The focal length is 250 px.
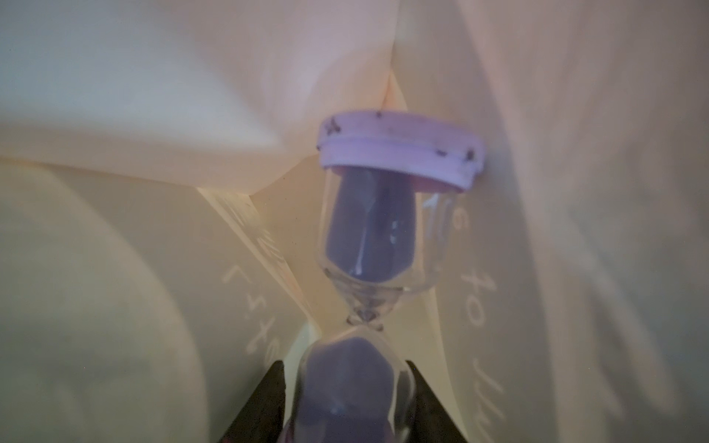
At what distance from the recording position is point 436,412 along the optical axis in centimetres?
6.8

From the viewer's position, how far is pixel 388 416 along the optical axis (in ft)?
0.231

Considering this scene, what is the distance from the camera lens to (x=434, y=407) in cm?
7.0

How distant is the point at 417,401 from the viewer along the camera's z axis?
74 millimetres

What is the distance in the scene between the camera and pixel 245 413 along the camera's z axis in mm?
68

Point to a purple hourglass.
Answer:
[383,237]

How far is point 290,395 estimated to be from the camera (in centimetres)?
11.1

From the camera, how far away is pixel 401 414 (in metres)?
0.072
